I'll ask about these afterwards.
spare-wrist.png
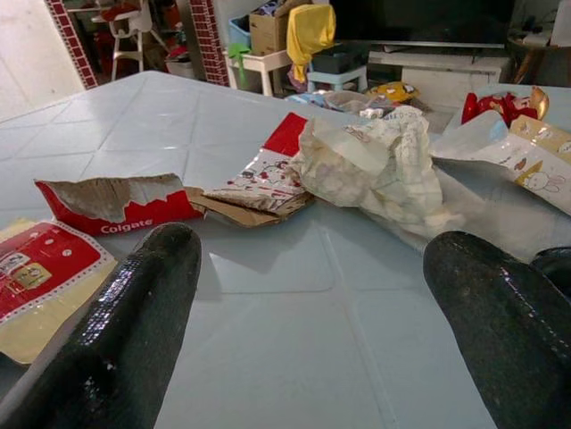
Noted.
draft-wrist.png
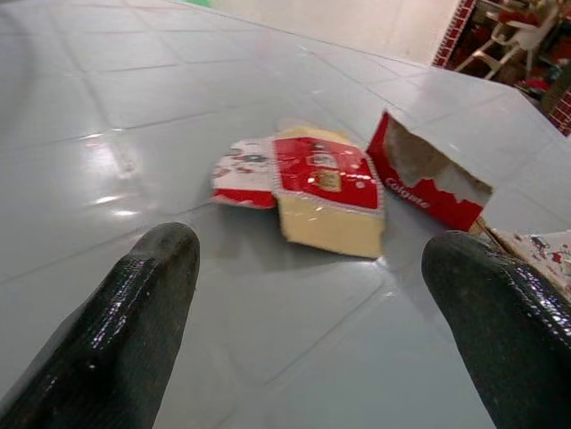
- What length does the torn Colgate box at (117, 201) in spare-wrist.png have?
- About 10.8 cm.
